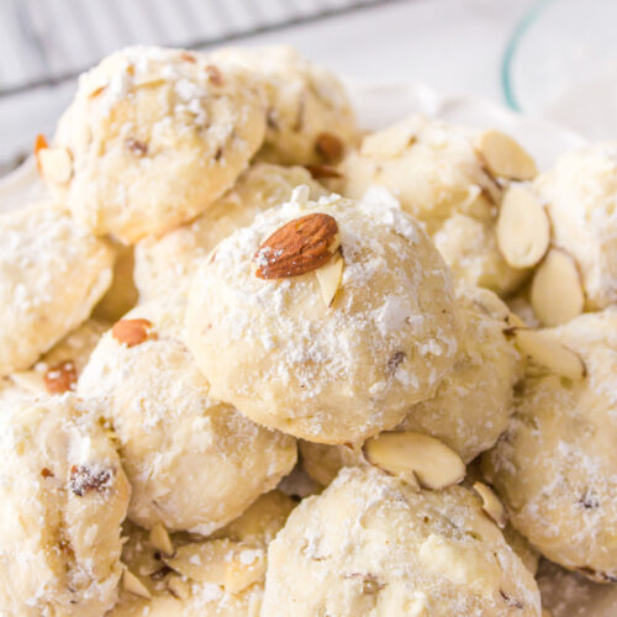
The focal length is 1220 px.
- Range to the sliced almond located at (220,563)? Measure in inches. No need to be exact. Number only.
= 9
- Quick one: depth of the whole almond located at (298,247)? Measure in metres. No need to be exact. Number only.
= 0.20
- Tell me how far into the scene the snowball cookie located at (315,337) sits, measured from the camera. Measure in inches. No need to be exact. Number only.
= 8
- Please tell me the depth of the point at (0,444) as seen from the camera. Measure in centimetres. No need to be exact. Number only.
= 21
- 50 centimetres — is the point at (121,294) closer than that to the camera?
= Yep.
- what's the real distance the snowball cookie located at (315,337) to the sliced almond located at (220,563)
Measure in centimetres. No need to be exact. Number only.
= 5
